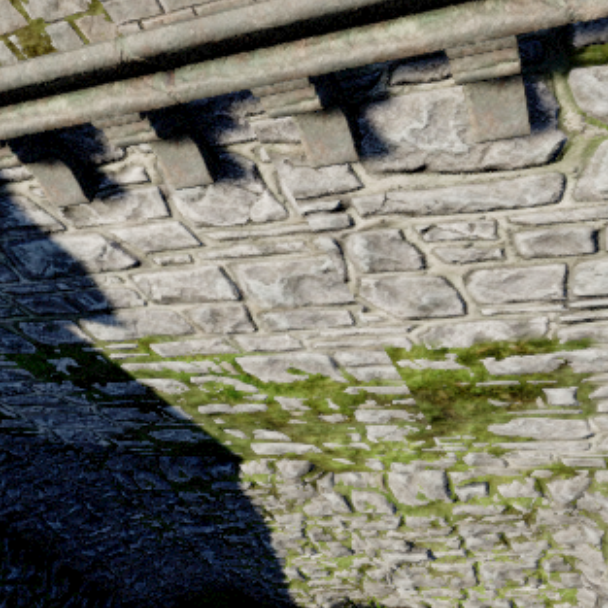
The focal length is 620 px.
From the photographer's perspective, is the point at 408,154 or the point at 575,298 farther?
the point at 575,298

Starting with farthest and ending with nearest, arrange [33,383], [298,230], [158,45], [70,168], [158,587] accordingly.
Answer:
[158,587], [33,383], [298,230], [70,168], [158,45]

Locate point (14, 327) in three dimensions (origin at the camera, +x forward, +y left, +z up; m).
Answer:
(6.99, 3.08, -0.19)

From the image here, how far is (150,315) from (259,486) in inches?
203

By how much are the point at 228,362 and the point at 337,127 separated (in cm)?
402

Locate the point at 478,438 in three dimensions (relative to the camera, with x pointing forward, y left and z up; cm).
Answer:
(808, -221, -161)

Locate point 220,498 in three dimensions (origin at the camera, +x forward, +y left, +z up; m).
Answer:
(11.01, 1.33, -3.07)

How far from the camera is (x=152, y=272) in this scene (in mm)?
5576

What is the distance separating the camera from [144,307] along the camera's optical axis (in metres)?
6.19

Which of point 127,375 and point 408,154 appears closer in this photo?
point 408,154

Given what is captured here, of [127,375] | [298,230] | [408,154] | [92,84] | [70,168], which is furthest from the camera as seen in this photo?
[127,375]

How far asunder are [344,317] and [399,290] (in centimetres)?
73

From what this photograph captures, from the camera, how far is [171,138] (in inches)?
151

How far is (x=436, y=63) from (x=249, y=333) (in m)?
3.76

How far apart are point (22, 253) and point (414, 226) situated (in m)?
3.45

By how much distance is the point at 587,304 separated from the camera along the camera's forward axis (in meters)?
5.06

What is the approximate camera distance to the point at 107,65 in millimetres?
2817

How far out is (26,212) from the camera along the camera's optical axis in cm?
501

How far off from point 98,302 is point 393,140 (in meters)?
3.67

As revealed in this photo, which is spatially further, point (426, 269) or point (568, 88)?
point (426, 269)

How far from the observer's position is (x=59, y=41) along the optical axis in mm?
2799

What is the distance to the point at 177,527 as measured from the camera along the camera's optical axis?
41.1 feet

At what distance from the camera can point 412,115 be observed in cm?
353
